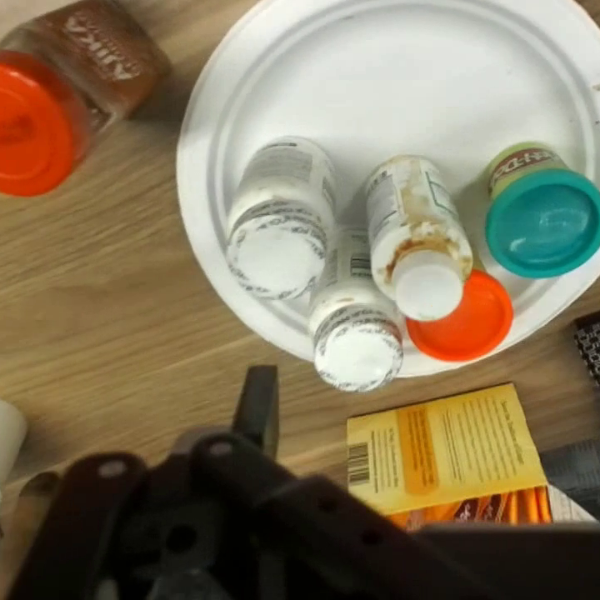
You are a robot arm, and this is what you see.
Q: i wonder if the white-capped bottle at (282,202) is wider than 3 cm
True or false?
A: true
